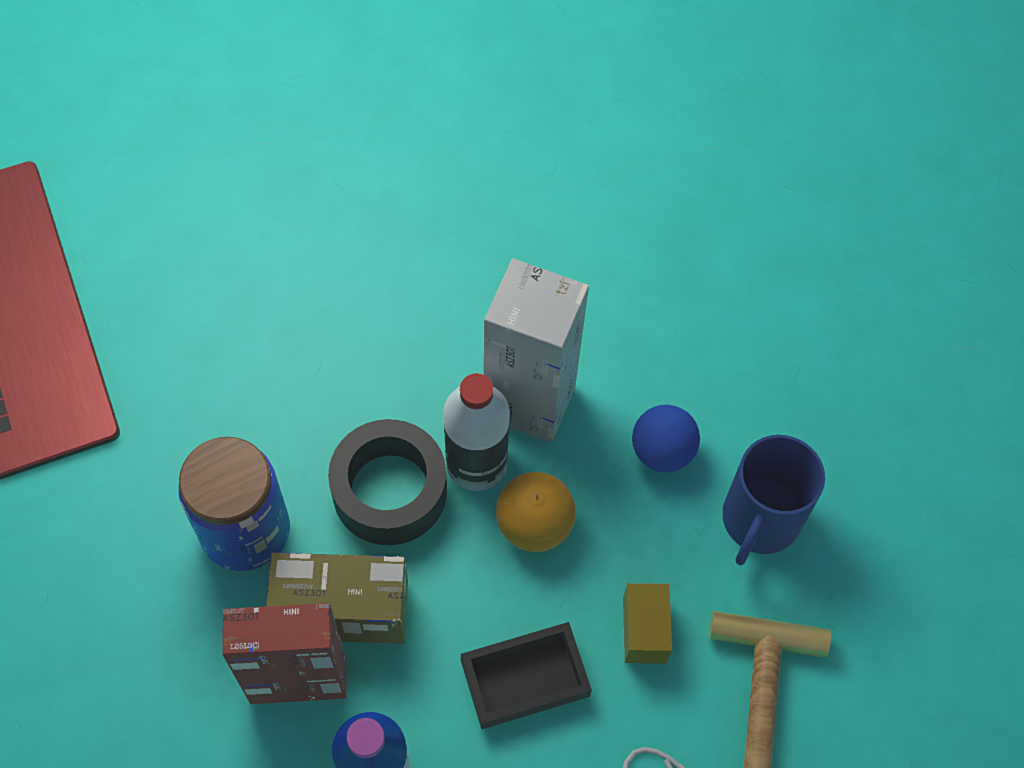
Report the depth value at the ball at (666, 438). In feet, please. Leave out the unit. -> 4.8
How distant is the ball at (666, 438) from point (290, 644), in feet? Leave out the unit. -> 1.4
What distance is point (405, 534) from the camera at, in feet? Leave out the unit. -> 4.8
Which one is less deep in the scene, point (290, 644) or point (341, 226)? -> point (290, 644)
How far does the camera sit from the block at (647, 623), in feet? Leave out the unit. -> 4.6
